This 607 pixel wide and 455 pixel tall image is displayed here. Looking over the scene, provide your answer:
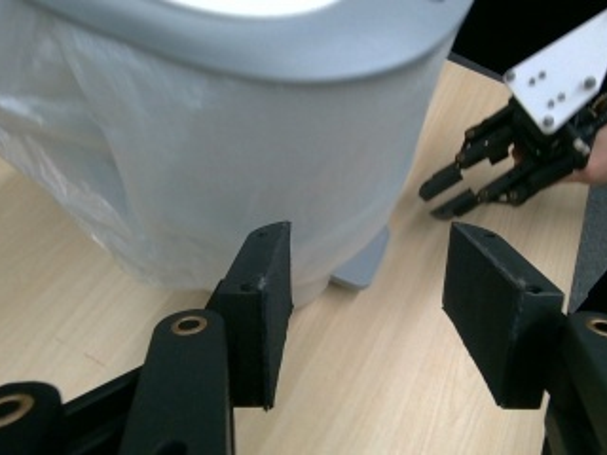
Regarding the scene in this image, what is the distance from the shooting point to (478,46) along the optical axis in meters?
1.294

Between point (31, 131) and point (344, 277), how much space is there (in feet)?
0.746

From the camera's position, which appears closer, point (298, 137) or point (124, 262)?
point (298, 137)

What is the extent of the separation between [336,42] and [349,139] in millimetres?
36

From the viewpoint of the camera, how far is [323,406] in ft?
1.009

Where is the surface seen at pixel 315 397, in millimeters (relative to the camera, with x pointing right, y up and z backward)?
(10, -128, -311)

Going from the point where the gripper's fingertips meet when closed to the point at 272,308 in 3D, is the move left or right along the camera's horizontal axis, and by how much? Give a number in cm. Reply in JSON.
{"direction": "left", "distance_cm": 2.4}

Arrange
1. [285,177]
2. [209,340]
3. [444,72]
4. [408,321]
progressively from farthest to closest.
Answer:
1. [444,72]
2. [408,321]
3. [285,177]
4. [209,340]

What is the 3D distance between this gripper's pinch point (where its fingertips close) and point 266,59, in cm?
7.2

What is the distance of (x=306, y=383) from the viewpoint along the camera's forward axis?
1.035 ft

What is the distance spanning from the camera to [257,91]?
0.139m

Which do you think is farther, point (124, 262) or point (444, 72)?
point (444, 72)

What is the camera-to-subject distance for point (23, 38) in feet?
0.515

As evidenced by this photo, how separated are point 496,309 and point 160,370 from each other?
0.060 meters

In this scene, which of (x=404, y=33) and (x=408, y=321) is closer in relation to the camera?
(x=404, y=33)

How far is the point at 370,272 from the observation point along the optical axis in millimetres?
340

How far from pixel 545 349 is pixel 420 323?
0.953ft

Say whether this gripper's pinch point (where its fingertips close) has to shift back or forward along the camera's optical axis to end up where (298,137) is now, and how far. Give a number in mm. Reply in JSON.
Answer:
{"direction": "forward", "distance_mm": 40}

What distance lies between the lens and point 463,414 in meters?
0.310

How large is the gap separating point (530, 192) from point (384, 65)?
243 millimetres

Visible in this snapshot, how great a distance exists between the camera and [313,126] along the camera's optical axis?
0.149m

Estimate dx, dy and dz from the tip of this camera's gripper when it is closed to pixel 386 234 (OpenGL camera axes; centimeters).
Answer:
(5.5, 0.2, -24.8)

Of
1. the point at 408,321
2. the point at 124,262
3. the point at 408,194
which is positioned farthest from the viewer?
the point at 408,194

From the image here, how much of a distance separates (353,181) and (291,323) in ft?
0.612

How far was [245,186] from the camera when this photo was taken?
0.166 metres

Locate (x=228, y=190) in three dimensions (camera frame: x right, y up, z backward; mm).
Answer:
(-30, 15, -168)

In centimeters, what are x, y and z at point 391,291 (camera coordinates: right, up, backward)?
(7.9, -5.7, -36.3)
